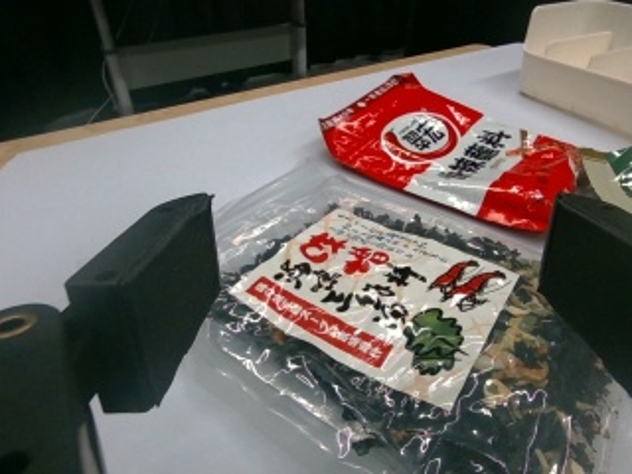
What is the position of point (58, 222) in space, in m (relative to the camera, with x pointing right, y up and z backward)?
(-0.173, 0.010, -0.302)

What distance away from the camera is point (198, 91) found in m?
2.154

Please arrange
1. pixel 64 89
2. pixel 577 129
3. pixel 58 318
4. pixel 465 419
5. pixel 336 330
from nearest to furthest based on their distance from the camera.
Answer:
pixel 58 318 < pixel 465 419 < pixel 336 330 < pixel 577 129 < pixel 64 89

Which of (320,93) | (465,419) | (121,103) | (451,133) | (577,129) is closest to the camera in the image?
(465,419)

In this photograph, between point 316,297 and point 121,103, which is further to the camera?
point 121,103

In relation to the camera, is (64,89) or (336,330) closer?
(336,330)

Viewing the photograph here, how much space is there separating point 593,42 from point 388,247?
0.432m

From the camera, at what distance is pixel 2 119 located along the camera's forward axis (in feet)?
6.013

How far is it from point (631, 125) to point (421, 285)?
0.340 m

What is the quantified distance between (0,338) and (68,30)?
2124 mm

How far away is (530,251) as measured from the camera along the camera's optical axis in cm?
26.3

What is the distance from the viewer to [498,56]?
2.042 ft

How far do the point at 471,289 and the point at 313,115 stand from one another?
28.8cm

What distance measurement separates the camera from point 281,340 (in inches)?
7.84

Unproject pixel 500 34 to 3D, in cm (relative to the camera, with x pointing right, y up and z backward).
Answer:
(56.8, 62.2, -126.1)

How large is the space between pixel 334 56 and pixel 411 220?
8.039 ft

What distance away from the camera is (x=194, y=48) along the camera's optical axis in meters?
1.700

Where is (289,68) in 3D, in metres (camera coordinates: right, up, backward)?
(-0.125, 0.825, -2.101)

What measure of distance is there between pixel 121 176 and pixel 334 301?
22.5 centimetres

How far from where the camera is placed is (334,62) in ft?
8.235

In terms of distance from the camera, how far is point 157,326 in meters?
0.077

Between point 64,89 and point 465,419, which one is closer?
point 465,419

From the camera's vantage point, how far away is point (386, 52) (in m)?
2.591
